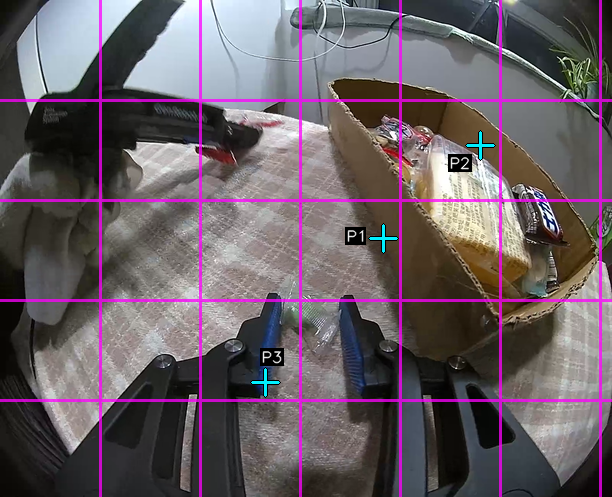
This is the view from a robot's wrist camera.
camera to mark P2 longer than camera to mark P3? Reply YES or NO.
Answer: YES
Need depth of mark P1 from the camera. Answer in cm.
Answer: I'd estimate 14.2 cm.
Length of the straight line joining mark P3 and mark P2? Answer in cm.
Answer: Just about 28.1 cm.
